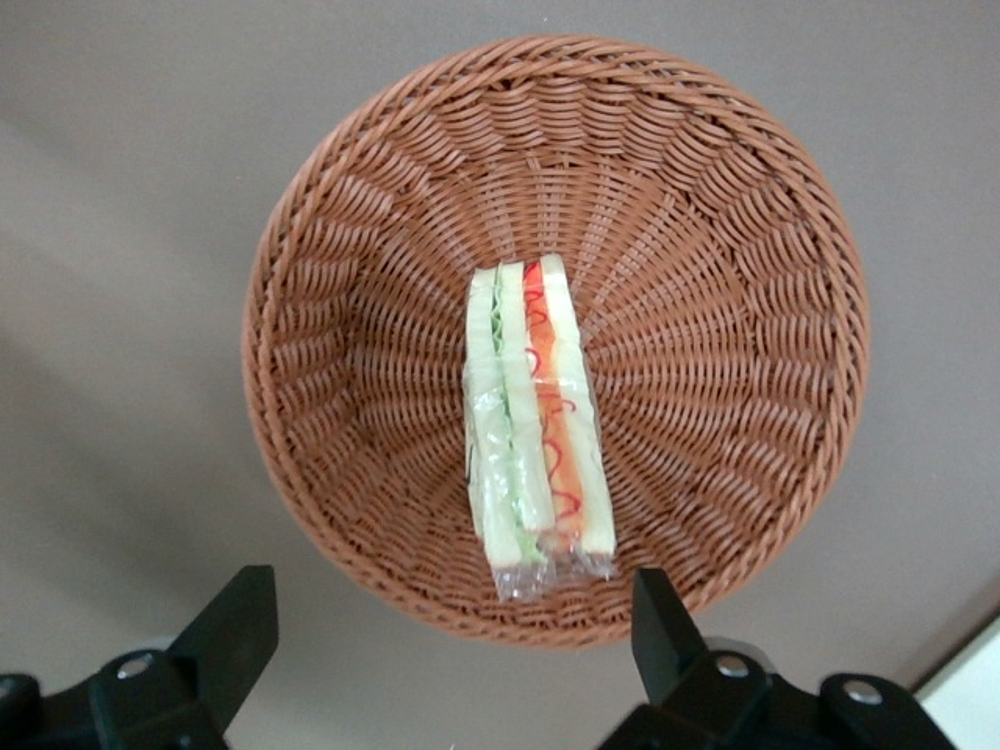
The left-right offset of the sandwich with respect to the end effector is 2.4 cm to the right.
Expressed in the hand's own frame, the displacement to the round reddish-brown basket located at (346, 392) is 7.4 cm to the left, 1.9 cm up and 17.5 cm forward.
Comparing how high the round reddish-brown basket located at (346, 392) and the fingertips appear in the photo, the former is higher.
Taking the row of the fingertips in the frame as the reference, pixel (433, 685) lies below it.
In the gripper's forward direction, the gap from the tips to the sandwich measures 8.2 cm.
